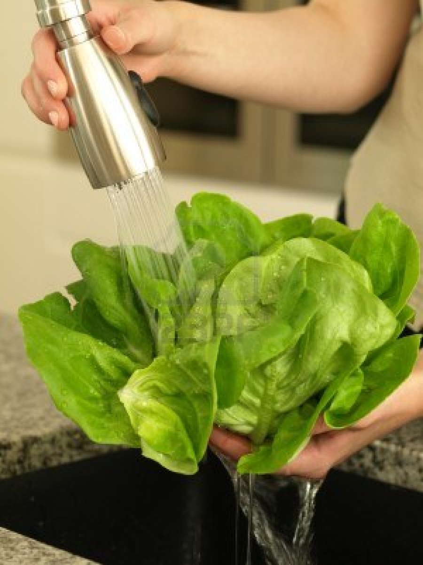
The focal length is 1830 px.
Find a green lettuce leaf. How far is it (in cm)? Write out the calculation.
Position in the image: (79, 371)
Edges: (34, 305), (131, 445)
Span in pixels = √((131 − 34)² + (445 − 305)²) = 170 px
Physical span ≈ 12.5 cm
Depth = focal length × physical span / span in pixels = 1830 × 12.5 / 170 = 134.6 cm
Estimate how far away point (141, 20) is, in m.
1.548
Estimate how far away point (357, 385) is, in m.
1.298
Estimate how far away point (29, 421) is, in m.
1.615
